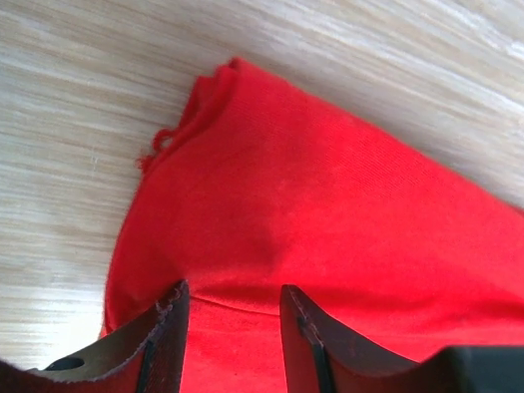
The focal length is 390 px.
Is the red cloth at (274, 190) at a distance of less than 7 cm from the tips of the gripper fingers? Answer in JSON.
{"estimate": true}
